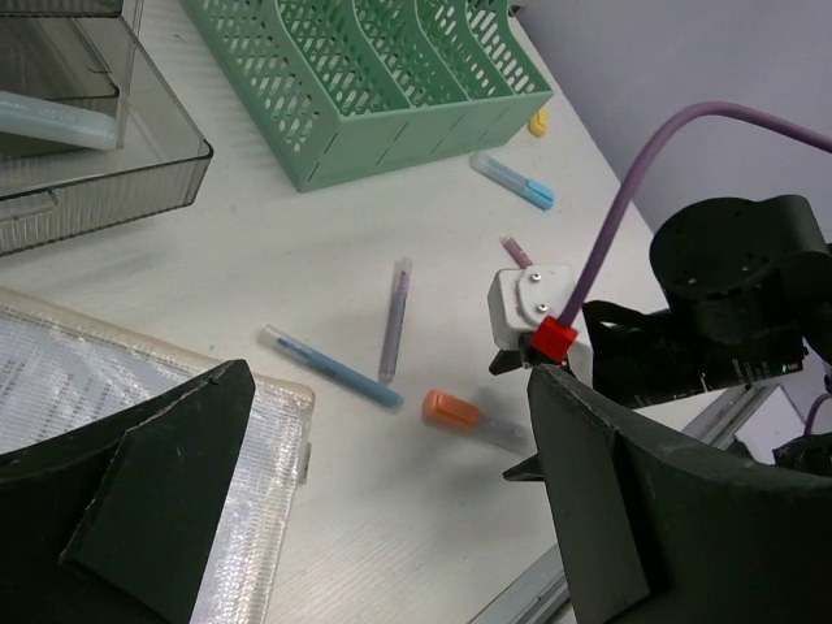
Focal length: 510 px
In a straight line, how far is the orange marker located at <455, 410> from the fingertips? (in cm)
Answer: 26.9
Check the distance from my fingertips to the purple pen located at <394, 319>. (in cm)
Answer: 27.7
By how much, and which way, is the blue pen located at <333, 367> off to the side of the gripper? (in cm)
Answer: 4.9 to the left
